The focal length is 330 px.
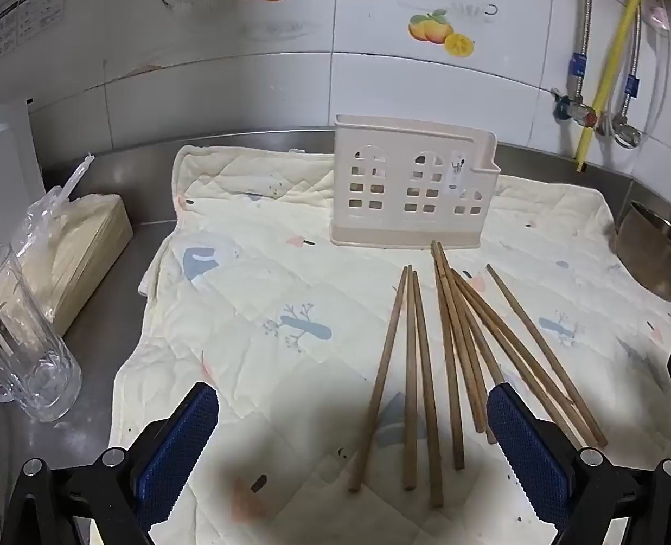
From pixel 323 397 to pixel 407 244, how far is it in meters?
0.224

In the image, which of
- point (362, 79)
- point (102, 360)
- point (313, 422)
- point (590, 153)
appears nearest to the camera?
point (313, 422)

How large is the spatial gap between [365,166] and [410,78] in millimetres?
186

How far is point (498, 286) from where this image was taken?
0.337 meters

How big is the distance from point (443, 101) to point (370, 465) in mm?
459

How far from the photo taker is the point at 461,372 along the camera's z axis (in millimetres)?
246

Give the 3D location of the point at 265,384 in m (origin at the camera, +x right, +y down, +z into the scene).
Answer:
(-0.052, 0.082, 0.234)

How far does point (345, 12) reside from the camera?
336 millimetres

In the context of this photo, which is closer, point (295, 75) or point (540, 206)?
point (295, 75)

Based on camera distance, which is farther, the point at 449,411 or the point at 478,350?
the point at 478,350

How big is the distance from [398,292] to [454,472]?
0.183 m

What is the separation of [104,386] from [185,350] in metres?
0.086

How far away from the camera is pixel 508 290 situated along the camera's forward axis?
324mm

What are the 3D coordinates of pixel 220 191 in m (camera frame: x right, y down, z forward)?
(-0.154, -0.110, 0.421)

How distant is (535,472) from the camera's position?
63 millimetres

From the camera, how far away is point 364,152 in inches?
12.78

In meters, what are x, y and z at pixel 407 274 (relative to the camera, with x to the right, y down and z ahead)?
(0.076, 0.002, 0.347)

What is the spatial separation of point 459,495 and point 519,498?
0.043 metres

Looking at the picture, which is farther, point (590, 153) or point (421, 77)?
point (590, 153)

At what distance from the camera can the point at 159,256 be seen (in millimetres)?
325

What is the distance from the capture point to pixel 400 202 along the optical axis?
1.174ft

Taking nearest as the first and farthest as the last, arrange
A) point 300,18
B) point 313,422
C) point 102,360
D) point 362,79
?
1. point 313,422
2. point 102,360
3. point 300,18
4. point 362,79

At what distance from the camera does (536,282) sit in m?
0.348
